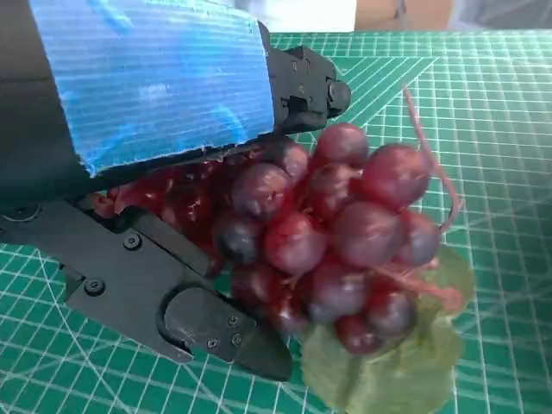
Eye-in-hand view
distance the surface at (447,190) and the surface at (467,78)
roughly 10.6 centimetres
distance the surface at (410,45) and the surface at (88,388)
roughly 28.9 centimetres
distance the surface at (476,80) and the surface at (540,133)
roughly 5.8 centimetres
Seen from the camera, which is farther off, the surface at (540,133) or the surface at (19,320)?
the surface at (540,133)
